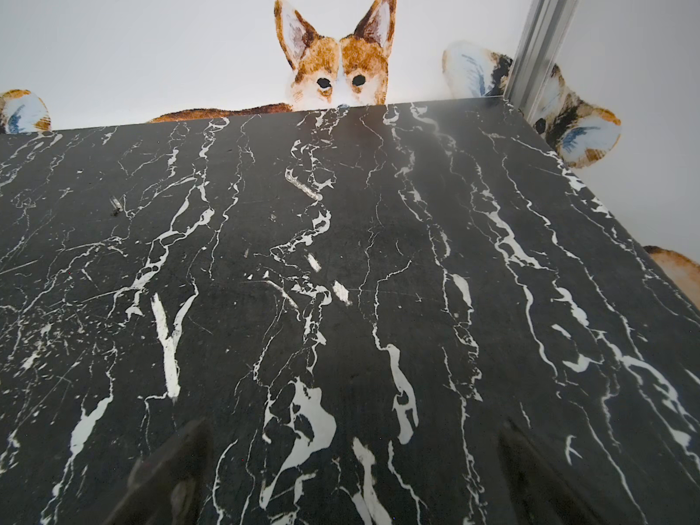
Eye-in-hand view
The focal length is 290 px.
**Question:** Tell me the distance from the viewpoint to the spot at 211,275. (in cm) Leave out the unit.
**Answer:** 22.4

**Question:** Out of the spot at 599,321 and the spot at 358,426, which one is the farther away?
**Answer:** spot at 599,321

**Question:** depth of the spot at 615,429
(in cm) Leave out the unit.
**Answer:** 15.0

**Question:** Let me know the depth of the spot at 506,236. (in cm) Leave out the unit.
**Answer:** 23.6

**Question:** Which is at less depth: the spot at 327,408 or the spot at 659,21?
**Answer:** spot at 327,408

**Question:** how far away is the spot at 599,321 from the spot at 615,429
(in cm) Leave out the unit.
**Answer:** 6.3

